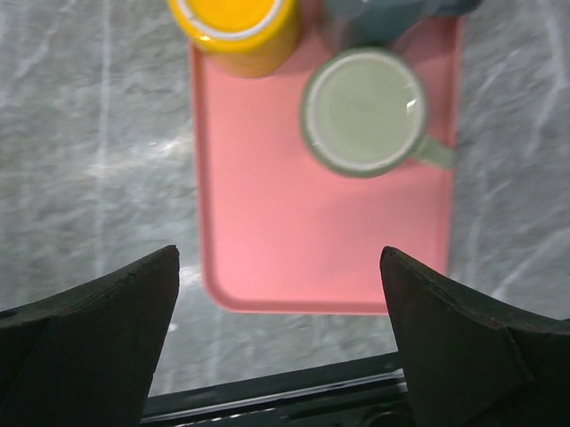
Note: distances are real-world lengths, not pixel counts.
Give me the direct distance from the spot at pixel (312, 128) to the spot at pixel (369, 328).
0.214 meters
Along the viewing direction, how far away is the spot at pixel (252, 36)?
0.215 meters
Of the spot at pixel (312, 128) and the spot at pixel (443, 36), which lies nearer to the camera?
the spot at pixel (312, 128)
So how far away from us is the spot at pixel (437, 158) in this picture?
0.249 meters
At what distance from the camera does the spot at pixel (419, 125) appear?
0.219 meters
